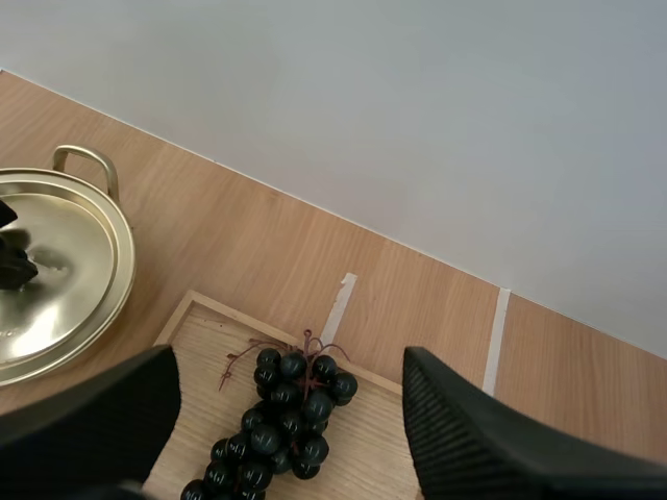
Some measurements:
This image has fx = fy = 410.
Estimate the camera's range to the spot at pixel column 23, row 94.
0.439m.

Report the depth value at the spot at pixel column 570, row 19.
0.218m.

0.6m: is the spot at pixel column 190, row 348 farther than that from the camera?
No.

Range to the spot at pixel column 285, row 247?
0.417m.

In terms of distance to the camera, which is greater: the spot at pixel column 80, row 259 or the spot at pixel column 154, row 69?
The spot at pixel column 154, row 69.

From the viewpoint of this shot, is the spot at pixel column 575, row 172 under 0.7m away?
Yes.

Estimate the distance that separates the spot at pixel column 23, row 94 and the spot at pixel column 154, row 69.
0.193m.

